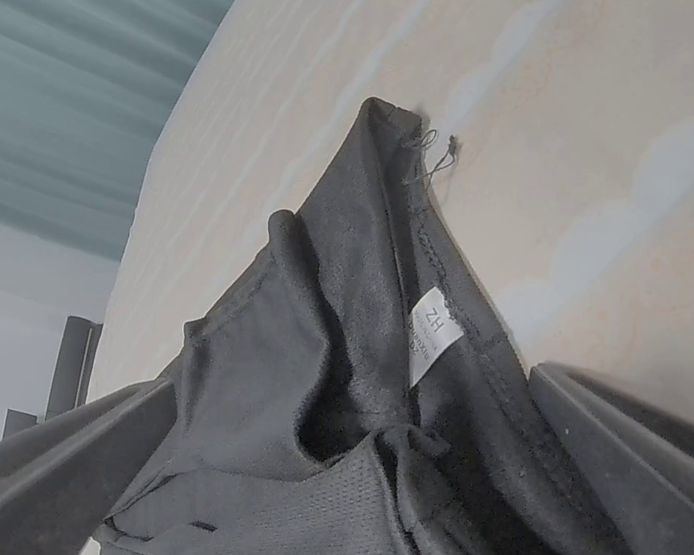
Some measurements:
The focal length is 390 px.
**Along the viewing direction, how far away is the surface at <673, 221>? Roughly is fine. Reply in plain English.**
I'd estimate 70 mm.

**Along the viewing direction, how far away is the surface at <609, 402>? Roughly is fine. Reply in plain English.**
I'd estimate 75 mm.

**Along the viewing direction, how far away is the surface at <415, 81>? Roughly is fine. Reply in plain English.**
I'd estimate 153 mm.

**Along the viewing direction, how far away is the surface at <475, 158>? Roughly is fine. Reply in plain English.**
I'd estimate 121 mm.

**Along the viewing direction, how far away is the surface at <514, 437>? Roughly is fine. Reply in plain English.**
I'd estimate 91 mm.

